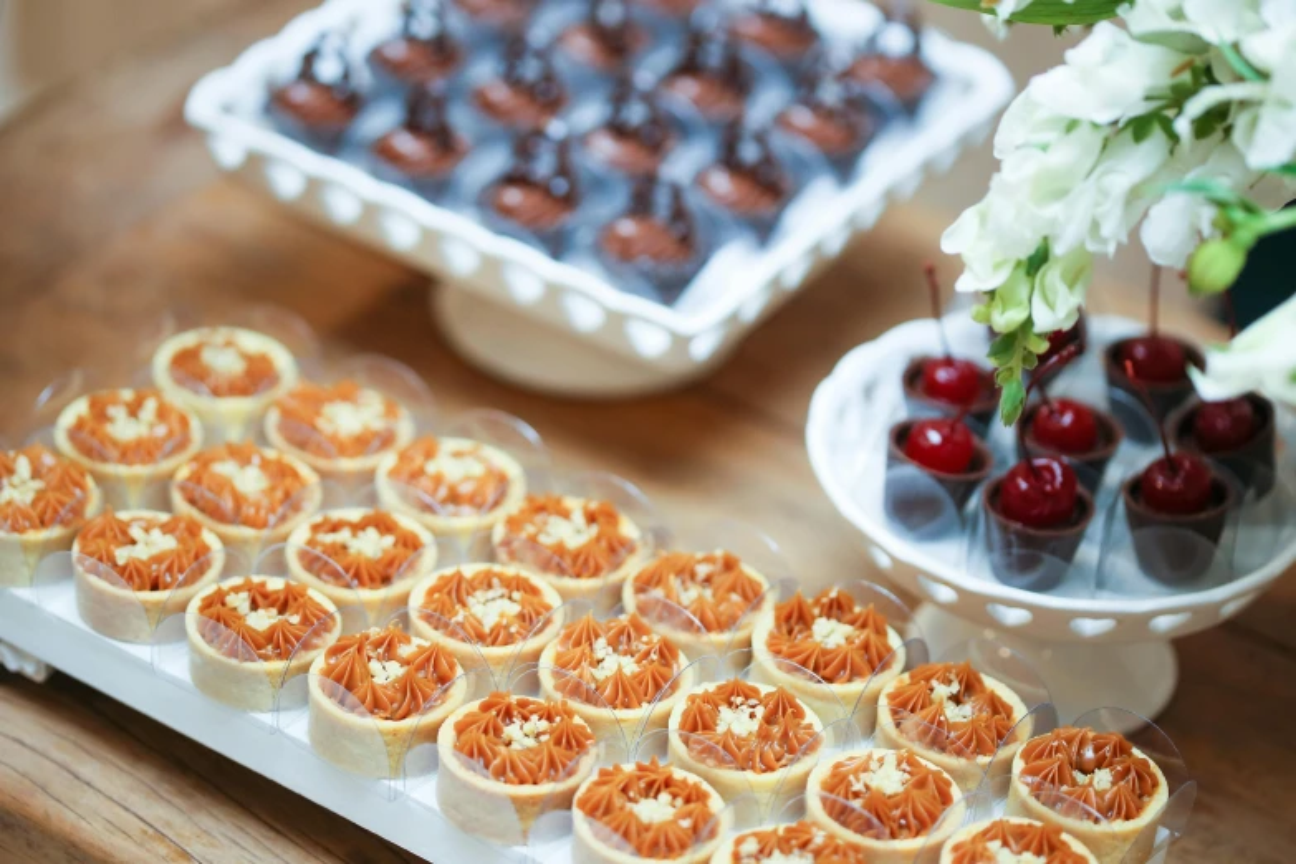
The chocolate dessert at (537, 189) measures 33mm across.
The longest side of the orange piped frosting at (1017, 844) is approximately 36mm.
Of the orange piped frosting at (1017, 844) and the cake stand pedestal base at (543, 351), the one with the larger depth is the cake stand pedestal base.
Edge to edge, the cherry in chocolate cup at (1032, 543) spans 29mm.
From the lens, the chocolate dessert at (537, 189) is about 953mm away.
